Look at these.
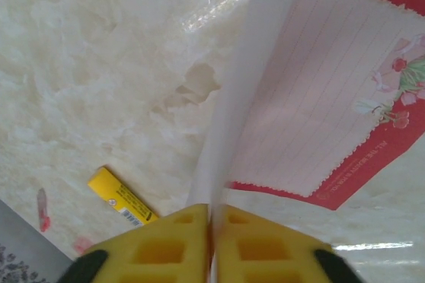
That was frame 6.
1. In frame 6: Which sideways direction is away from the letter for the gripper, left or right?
left
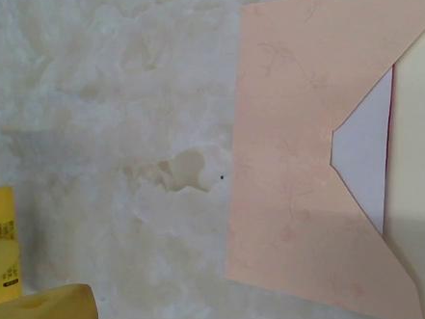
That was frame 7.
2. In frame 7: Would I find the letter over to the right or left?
right
